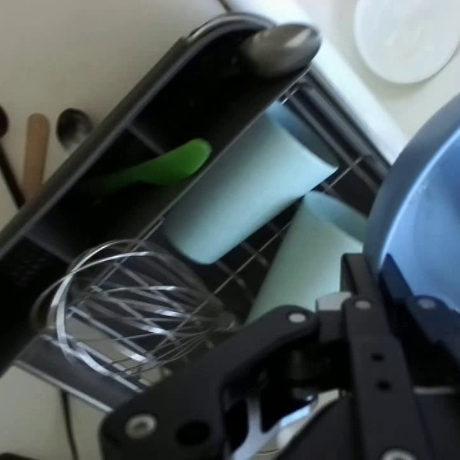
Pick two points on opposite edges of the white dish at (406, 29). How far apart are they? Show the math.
True size ≈ 13.5 cm
Opposite edges: (355, 41), (459, 41)
Apparent size = 459 − 355 = 104 px
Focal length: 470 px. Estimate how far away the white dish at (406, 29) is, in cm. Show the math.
Depth = focal length × true size / apparent size = 470 × 13.5 / 104 = 61.0 cm
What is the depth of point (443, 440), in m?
0.083
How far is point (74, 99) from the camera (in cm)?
41.2
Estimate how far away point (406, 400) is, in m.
0.085
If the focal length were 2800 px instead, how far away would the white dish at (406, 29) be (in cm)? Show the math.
Depth = focal length × true size / apparent size = 2800 × 13.5 / 104 = 363.5 cm
